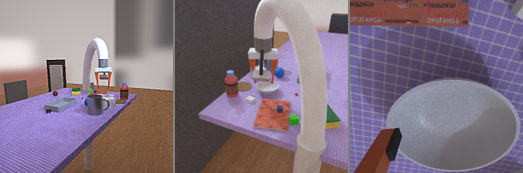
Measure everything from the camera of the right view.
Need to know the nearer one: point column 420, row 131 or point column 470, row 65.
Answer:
point column 470, row 65
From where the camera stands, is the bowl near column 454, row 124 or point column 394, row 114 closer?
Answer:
point column 394, row 114
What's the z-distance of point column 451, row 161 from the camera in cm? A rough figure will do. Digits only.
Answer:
19
